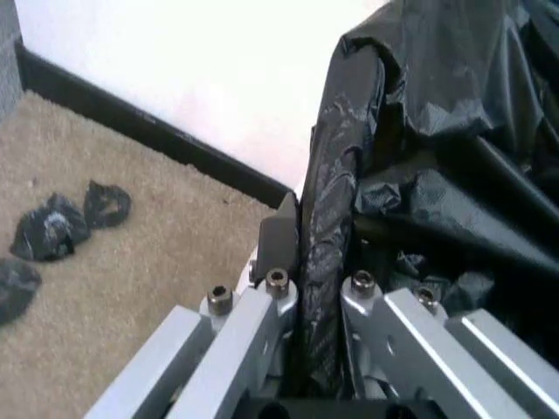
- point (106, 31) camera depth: 0.40m.
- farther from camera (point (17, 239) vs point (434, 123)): Point (17, 239).
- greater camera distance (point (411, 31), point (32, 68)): Point (32, 68).
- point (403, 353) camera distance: 0.07m.
